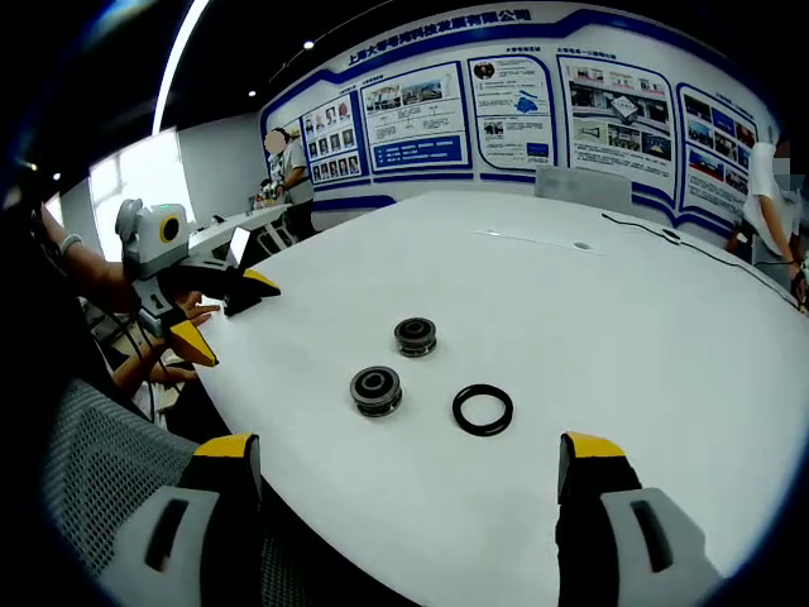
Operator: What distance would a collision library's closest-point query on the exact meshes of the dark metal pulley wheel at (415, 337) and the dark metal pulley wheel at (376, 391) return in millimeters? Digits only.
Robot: 36
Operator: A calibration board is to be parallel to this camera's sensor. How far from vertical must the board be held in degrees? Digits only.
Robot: 31
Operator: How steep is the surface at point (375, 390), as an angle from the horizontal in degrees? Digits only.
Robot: 3
